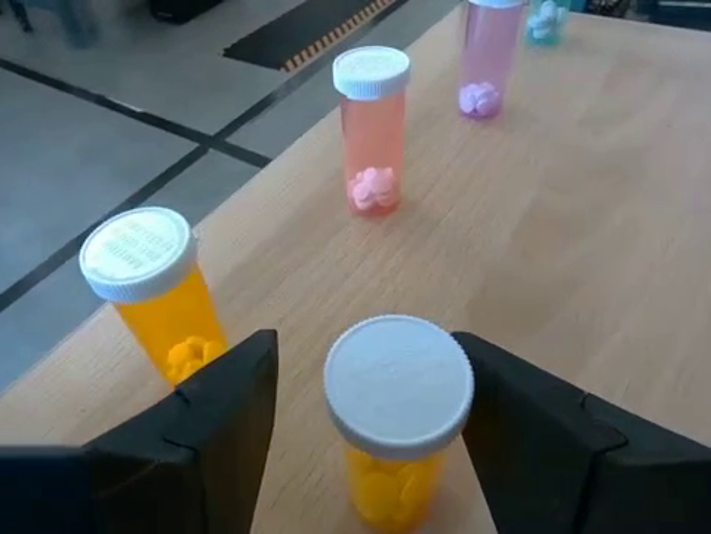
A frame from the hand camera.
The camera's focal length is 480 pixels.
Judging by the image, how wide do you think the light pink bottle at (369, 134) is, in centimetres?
About 2.3 centimetres.
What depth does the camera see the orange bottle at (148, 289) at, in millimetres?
About 109 millimetres.
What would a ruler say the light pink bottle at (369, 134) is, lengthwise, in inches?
About 2.6 inches.
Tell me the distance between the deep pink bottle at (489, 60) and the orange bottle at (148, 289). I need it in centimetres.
About 19.7 centimetres.
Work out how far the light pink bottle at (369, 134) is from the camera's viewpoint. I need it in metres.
About 0.178 metres.
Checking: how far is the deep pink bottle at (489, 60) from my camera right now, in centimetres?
About 22.7 centimetres.
